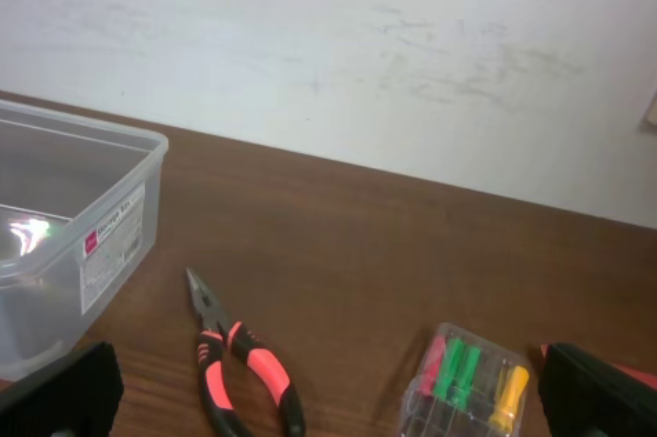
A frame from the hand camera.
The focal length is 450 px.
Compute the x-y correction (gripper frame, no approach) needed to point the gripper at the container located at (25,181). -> Left 26.9 cm / down 7.7 cm.
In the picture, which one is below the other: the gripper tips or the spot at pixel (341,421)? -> The spot at pixel (341,421).
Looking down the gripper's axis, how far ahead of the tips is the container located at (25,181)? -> 29.0 cm.
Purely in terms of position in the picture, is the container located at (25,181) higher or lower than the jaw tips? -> Higher.
